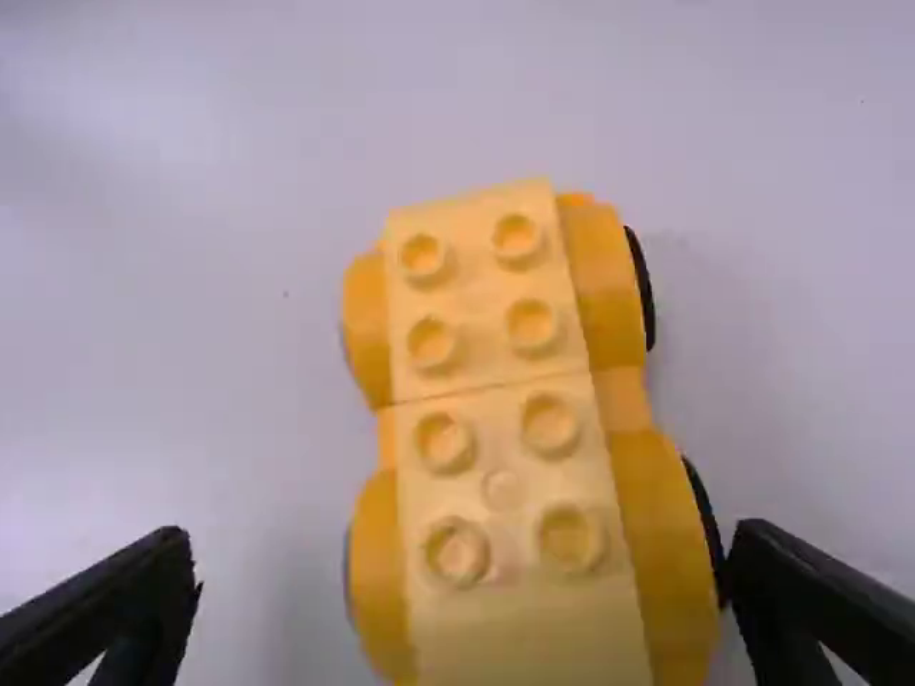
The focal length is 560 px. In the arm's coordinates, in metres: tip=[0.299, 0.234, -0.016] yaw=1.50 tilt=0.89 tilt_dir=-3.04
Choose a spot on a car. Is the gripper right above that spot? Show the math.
Car: pixel (499, 428)
Where the gripper would land: (463, 555)
Error right in the picture ≈ 0.009 m
Error up in the picture ≈ 0.018 m
Picture right, in the arm's axes = (cos(yaw), sin(yaw)) = (cos(1.50), sin(1.50)) = (0.071, 0.997)
Picture up, in the arm's axes = (-sin(yaw), cos(yaw)) = (-0.997, 0.071)
Move = error right * picture right + error up * picture up = 0.009 * (0.071, 0.997) + 0.018 * (-0.997, 0.071) = (-0.017, 0.010) m
New position = tip + move = (0.299, 0.234) + (-0.017, 0.010) = (0.282, 0.244) m
Length of the move = sqrt((-0.017)^2 + 0.010^2) = 0.01972 m
Lined up (within 0.02 m)? 0.01972 < 0.02, so yes
